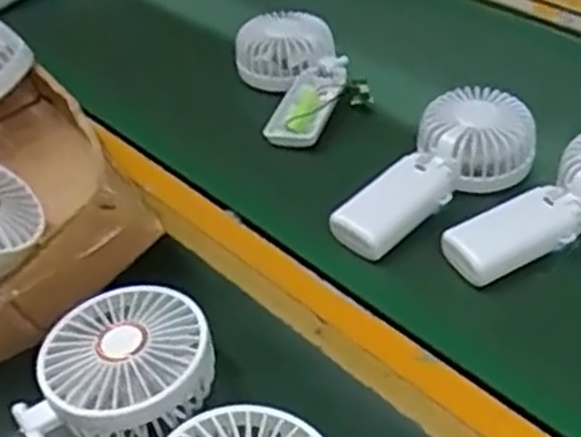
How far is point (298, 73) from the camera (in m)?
0.650
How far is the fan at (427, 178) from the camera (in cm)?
55.2
